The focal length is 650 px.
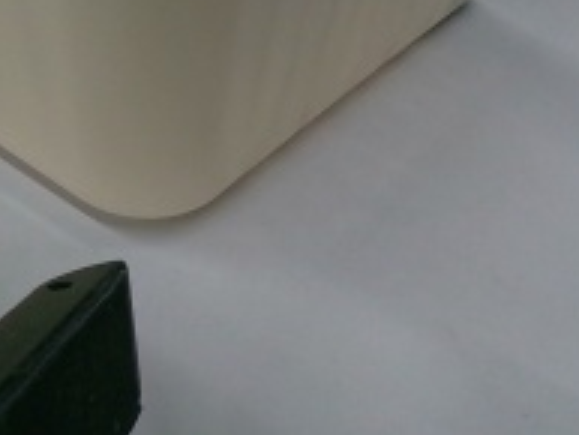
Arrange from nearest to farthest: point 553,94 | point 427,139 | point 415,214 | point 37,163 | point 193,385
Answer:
point 193,385, point 37,163, point 415,214, point 427,139, point 553,94

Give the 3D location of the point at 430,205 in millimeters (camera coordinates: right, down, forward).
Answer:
(42, -3, 192)

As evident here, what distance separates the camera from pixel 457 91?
0.238 metres

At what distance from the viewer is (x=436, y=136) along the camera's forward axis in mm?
216

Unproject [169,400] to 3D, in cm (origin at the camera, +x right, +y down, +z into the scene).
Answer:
(-2.4, 3.7, 13.4)

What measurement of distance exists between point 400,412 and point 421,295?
35mm

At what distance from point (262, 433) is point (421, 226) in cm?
8.0

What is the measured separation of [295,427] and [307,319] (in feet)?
0.092

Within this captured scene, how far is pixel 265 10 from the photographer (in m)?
0.131

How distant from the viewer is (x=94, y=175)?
150 millimetres

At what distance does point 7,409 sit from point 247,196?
0.394 feet

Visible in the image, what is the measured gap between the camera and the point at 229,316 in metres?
0.151

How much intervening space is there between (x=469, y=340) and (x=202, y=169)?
7.7cm

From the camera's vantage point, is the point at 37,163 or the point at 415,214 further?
the point at 415,214

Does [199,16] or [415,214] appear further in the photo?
[415,214]

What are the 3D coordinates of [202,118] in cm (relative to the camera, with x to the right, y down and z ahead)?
(-1.8, -2.1, 14.0)

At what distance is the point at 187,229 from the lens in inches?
6.58

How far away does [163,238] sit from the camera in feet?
0.539

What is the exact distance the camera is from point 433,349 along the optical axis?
0.509 feet

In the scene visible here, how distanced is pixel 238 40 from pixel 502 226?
0.103 m

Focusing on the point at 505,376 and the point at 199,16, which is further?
the point at 505,376

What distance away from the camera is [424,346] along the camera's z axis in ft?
0.509

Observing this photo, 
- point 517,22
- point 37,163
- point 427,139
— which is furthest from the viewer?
point 517,22
